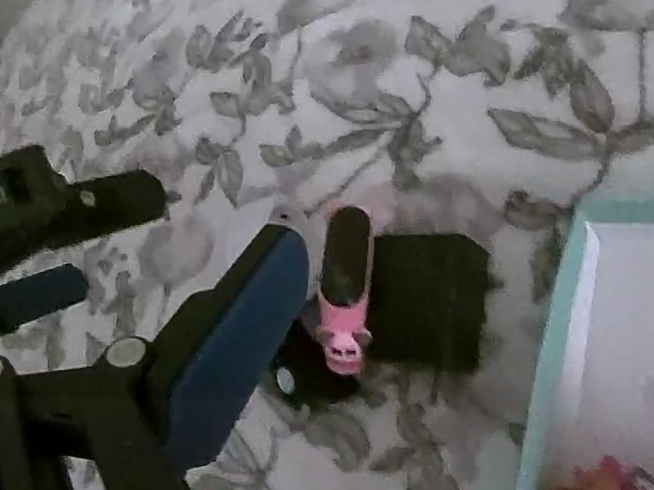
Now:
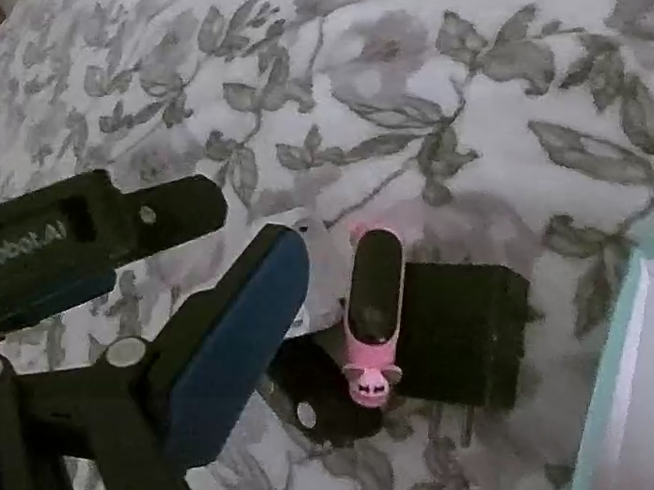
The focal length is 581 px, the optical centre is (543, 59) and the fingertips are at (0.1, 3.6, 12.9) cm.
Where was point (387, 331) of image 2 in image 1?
[355, 295]
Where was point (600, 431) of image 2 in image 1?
[553, 388]
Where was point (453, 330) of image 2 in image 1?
[419, 298]
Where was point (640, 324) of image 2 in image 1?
[592, 287]
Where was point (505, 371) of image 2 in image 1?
[466, 333]
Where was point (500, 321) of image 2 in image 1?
[459, 284]
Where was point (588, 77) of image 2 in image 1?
[541, 66]
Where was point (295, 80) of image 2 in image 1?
[276, 85]
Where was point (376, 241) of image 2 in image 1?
[346, 216]
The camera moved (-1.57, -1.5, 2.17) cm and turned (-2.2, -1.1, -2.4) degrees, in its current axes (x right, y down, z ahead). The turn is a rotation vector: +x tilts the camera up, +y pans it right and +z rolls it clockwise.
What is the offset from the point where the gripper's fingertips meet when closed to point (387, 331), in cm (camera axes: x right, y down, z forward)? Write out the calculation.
Same point in image 1: (355, 295)
Lens distortion: too large to triangulate
Depth by eye ≈ 17.1 cm
Right of the camera ≈ -5.2 cm
Down from the camera ≈ 8.9 cm
From the fingertips = (right, down, depth) − fingertips = (-5.2, 8.9, 17.1) − (0.1, 3.6, 12.9) = (-5.3, 5.3, 4.2) cm
Is that point where the fingertips would close? no
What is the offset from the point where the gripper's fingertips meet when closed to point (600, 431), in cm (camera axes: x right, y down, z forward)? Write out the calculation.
Same point in image 1: (553, 388)
Lens distortion: too large to triangulate
Depth by eye ≈ 15.3 cm
Right of the camera ≈ 1.8 cm
Down from the camera ≈ 11.6 cm
From the fingertips = (right, down, depth) − fingertips = (1.8, 11.6, 15.3) − (0.1, 3.6, 12.9) = (1.7, 8.0, 2.4) cm
Is that point where the fingertips would close? no
